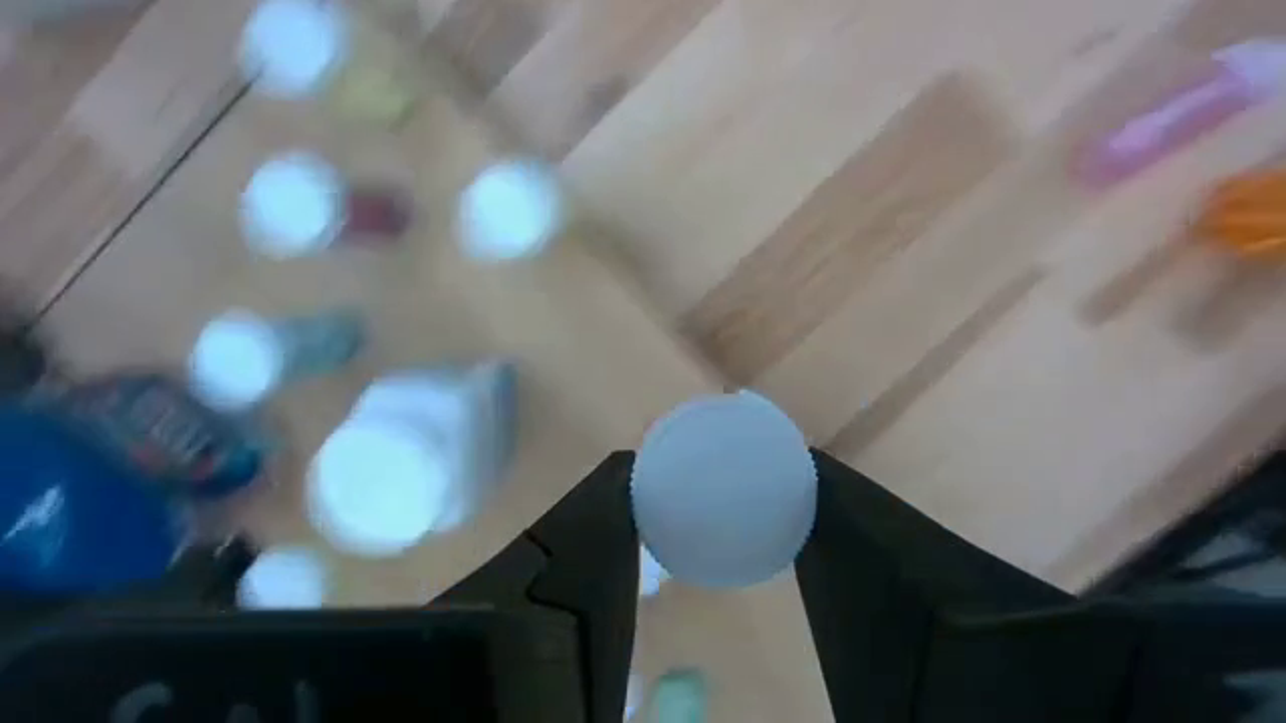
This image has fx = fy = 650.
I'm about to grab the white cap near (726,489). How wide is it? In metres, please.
0.025 m.
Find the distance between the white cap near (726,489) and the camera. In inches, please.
3.5 in.
